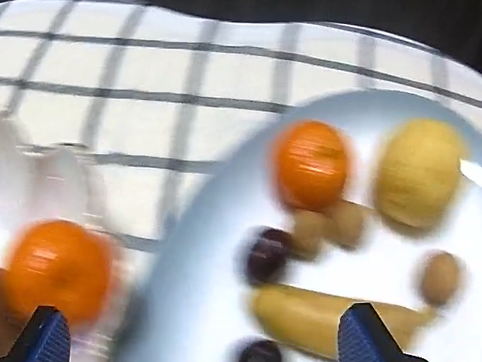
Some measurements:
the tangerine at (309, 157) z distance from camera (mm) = 238
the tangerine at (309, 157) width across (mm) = 39
